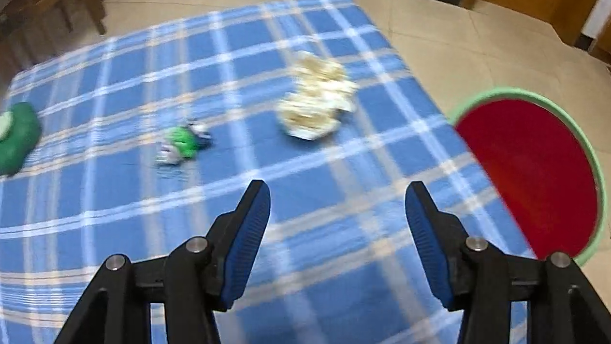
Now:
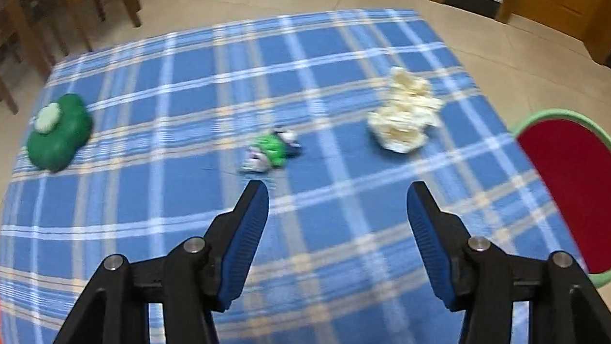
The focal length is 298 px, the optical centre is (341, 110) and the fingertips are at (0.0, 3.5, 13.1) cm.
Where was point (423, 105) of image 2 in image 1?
[333, 89]
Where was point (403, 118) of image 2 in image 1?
[306, 103]
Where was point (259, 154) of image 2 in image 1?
[170, 147]
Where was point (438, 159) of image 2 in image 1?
[353, 145]
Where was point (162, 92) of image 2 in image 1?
[99, 94]
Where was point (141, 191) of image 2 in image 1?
[76, 188]
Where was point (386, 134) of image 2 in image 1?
[290, 121]
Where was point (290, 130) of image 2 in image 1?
[203, 123]
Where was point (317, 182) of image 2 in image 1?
[225, 172]
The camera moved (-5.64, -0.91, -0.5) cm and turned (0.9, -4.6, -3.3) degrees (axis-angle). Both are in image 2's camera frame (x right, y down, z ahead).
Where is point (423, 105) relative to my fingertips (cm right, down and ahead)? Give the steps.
In image 1: (333, 89)
Lens distortion: small
With the camera's turn undone = (333, 89) rotated by (-0.9, 4.6, 3.3) degrees = (358, 94)
Disparity in x = 358 - 423 = -65 px
Pixels from centre = 358 - 341 = 17 px
Depth = (focal length · move right - pixels from centre · move ahead) / disparity = (298 · (-5.64) - 17 · (-0.5)) / (-65) = (-1680.72 - (-8.5)) / (-65) = -1672.22 / (-65) = 25.7 cm
Right of the camera ≈ 7.3 cm
Down from the camera ≈ -0.4 cm
From the fingertips = (right, down, depth) - fingertips = (7.3, -0.4, 25.7) - (0.0, 3.5, 13.1) = (7.3, -3.9, 12.6) cm
If I closed now, would that point be between the fingertips? no
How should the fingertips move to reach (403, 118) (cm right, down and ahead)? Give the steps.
In image 1: (306, 103)
Lens distortion: small
With the camera's turn undone = (306, 103) rotated by (-0.9, 4.6, 3.3) degrees = (330, 106)
Disparity in x = 330 - 403 = -73 px
Pixels from centre = 330 - 341 = -11 px
Depth = (focal length · move right - pixels from centre · move ahead) / disparity = (298 · (-5.64) - (-11) · (-0.5)) / (-73) = (-1680.72 - 5.5) / (-73) = -1686.22 / (-73) = 23.1 cm
Right of the camera ≈ 5.0 cm
Down from the camera ≈ 0.6 cm
From the fingertips = (right, down, depth) - fingertips = (5.0, 0.6, 23.1) - (0.0, 3.5, 13.1) = (5.0, -2.9, 10.0) cm
If I closed now, would that point be between the fingertips? no
